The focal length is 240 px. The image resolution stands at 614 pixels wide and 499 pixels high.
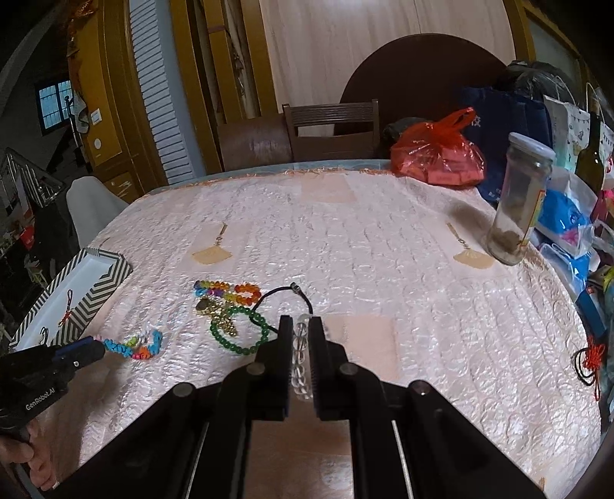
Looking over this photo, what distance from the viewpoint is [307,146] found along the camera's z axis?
2.850 feet

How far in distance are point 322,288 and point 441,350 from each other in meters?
0.143

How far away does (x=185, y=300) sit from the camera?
27.4cm

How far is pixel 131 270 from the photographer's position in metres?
0.339

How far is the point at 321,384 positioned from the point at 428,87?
1234mm

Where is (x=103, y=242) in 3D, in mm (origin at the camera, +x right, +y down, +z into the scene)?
(-507, -52, 462)

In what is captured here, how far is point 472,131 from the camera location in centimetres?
34.8

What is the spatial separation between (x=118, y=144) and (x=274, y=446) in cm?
145.4

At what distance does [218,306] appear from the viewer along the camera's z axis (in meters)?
0.259

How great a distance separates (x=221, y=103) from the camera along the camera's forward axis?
3.060 ft

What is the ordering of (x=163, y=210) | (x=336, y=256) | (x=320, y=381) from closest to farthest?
(x=320, y=381)
(x=336, y=256)
(x=163, y=210)

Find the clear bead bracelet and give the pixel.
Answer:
(300, 357)

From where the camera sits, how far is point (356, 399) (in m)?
0.059

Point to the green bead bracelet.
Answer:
(240, 329)

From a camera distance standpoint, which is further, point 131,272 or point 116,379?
point 131,272

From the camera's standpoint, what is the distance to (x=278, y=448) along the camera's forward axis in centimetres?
13.8

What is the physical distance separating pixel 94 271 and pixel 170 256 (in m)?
0.216

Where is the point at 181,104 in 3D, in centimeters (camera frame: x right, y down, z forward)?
(-60.7, -83.1, 92.2)

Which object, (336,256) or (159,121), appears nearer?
(336,256)
